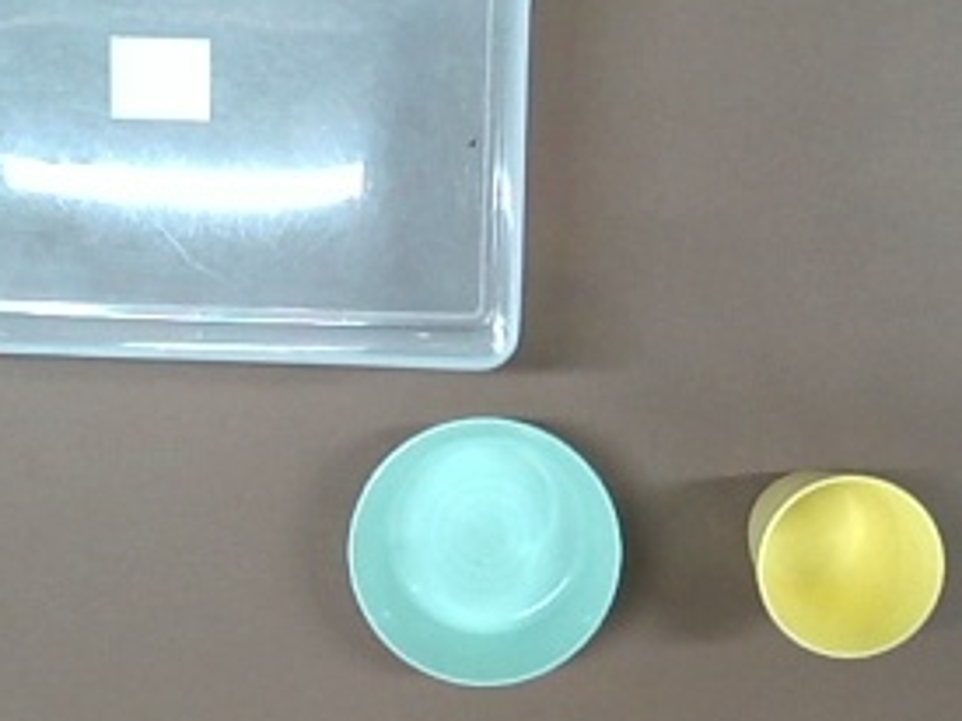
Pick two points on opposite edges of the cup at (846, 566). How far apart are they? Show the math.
Actual span ~ 7.7 cm
Opposite edges: (846, 474), (846, 656)
Span in the image = 656 - 474 = 182 px
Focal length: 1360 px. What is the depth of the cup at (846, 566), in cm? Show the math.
Distance = focal length * actual span / span in the image = 1360 * 7.7 / 182 = 57.5 cm
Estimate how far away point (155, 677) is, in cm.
64.5
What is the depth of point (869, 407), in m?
0.632
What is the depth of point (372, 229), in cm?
61.8
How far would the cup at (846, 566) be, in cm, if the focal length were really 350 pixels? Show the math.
Distance = focal length * actual span / span in the image = 350 * 7.7 / 182 = 14.8 cm
